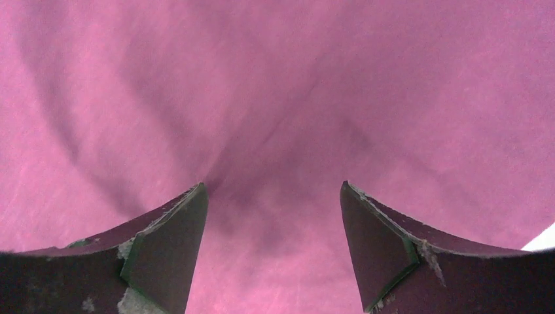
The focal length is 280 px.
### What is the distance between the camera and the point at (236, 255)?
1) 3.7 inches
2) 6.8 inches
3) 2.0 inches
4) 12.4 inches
2)

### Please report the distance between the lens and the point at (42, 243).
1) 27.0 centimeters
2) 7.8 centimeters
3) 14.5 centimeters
3)

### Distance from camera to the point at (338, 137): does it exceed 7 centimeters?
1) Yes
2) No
1)

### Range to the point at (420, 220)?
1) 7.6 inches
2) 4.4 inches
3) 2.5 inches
1)

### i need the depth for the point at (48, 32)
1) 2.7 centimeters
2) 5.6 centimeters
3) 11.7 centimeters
3)

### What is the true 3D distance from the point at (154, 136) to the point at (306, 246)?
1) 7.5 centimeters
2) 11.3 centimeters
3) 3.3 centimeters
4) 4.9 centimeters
2)

